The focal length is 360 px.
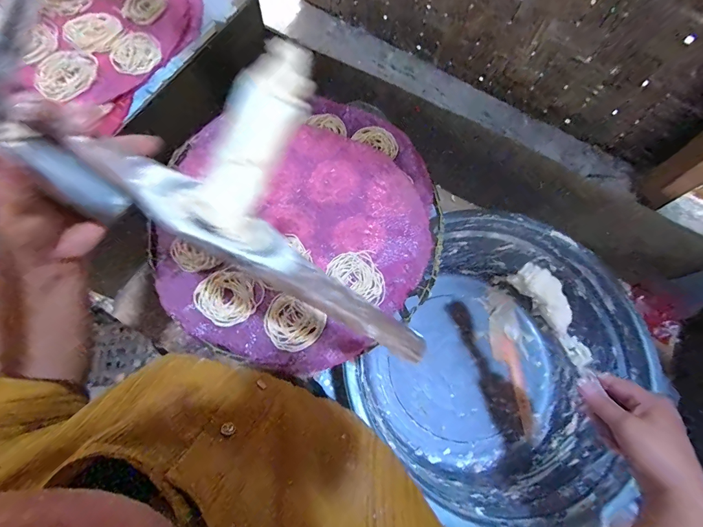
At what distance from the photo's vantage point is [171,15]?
55.7cm

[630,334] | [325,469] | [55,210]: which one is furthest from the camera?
[630,334]

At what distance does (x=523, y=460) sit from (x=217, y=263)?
556mm

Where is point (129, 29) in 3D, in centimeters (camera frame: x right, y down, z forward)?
(-32.6, -34.4, 53.2)

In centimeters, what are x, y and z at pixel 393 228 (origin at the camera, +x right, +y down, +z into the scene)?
(5.5, -4.7, 47.7)

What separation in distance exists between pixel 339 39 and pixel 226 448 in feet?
2.58

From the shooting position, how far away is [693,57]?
0.50 m

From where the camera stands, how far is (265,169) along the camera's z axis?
22.0cm

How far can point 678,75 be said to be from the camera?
53.0 centimetres

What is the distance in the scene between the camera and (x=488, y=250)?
2.009 feet

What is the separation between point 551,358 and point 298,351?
47.3 cm

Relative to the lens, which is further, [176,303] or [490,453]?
[490,453]

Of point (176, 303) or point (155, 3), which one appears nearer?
point (176, 303)

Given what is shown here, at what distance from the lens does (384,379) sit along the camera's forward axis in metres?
0.62

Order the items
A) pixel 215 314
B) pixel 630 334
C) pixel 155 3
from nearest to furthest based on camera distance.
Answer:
pixel 215 314
pixel 630 334
pixel 155 3

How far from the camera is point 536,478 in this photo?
519 mm

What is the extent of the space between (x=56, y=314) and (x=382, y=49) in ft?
2.40

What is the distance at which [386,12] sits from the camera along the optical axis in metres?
0.71

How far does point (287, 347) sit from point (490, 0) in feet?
2.05

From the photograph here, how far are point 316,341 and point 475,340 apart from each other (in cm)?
35.5

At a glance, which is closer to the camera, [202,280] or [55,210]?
[55,210]

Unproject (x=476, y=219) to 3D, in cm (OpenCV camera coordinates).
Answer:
(18.8, -6.7, 54.7)

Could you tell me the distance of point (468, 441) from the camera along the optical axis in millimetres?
595
